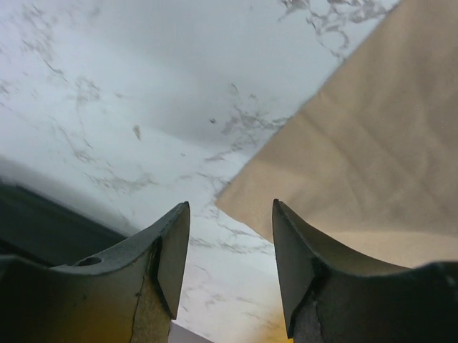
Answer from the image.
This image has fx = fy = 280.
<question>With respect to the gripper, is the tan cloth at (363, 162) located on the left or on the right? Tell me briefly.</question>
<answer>Relative to my fingers, the tan cloth at (363, 162) is on my right.</answer>
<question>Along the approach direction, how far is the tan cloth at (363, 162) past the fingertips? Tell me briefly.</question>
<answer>The approach-axis offset between the TCP and the tan cloth at (363, 162) is 2.4 cm.</answer>
